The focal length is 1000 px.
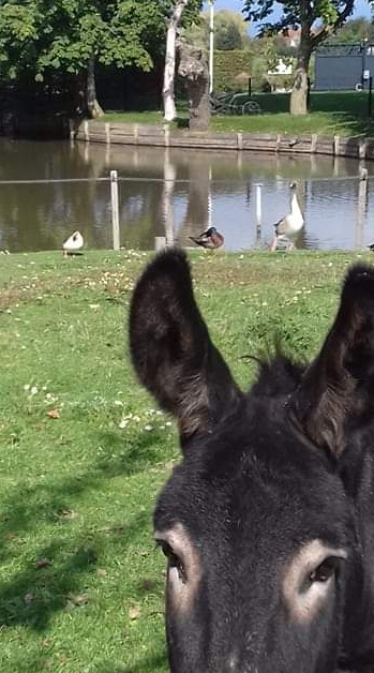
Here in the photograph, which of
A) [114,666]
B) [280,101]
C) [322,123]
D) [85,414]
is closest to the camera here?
[114,666]

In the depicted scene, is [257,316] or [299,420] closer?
[299,420]

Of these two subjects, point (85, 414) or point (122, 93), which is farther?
point (122, 93)

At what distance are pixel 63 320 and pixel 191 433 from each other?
9925 mm

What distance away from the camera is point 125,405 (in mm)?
9764

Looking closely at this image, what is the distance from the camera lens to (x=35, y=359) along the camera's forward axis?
1107 cm

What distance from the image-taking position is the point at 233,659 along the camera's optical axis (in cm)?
260

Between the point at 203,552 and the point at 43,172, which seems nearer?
the point at 203,552

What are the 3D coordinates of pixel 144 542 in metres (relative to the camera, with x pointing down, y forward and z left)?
(1.47, 7.18, 0.31)

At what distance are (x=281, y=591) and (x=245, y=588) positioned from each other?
10 cm

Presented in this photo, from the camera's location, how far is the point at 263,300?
13.6m

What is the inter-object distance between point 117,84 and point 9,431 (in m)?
67.4

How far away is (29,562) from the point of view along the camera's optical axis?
687 centimetres

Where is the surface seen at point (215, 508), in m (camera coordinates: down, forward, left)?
(0.47, 2.76, -0.08)

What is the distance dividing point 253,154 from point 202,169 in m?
8.00

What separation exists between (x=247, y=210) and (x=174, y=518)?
3028 cm

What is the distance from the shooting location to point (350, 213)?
31.1 meters

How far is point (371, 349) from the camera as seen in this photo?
2.88 metres

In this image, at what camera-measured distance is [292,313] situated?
12593 millimetres

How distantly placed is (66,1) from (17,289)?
4904 centimetres

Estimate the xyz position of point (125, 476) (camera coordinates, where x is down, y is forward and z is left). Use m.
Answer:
(1.16, 8.32, 0.51)

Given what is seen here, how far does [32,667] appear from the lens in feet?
18.7

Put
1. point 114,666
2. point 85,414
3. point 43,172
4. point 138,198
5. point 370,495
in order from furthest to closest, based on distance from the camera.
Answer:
point 43,172
point 138,198
point 85,414
point 114,666
point 370,495
